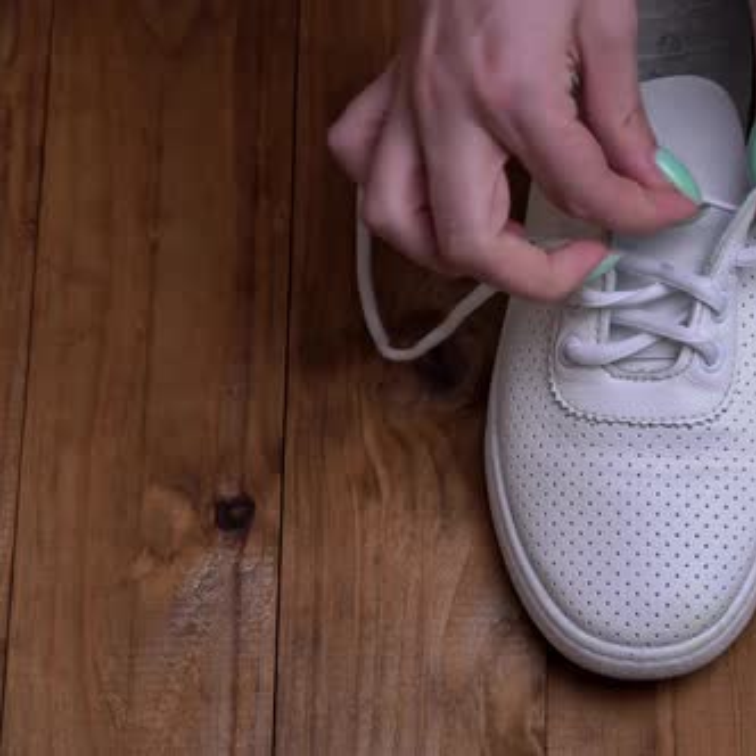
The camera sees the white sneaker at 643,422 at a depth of 0.713 m.
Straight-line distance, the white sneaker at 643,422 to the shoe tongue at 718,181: 0.085 m.
